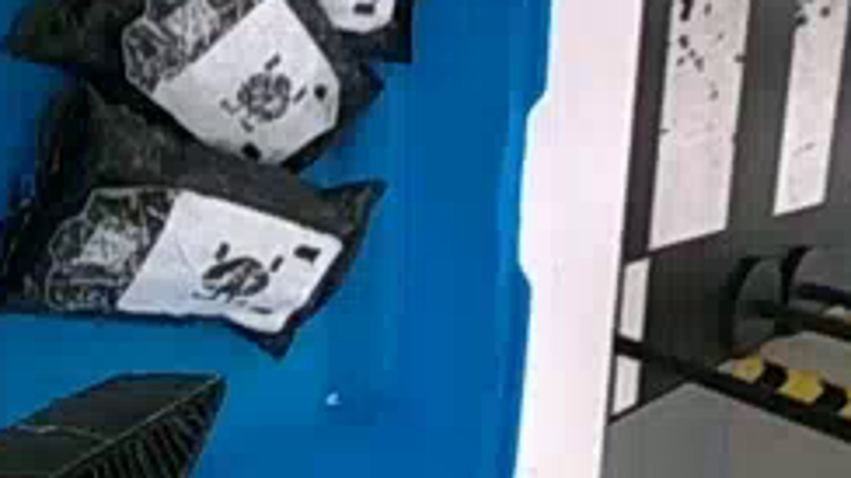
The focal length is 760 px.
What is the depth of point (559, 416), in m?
0.509
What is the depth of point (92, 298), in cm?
24.9
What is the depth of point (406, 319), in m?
0.377
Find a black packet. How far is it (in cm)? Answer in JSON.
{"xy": [165, 228], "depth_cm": 24.8}
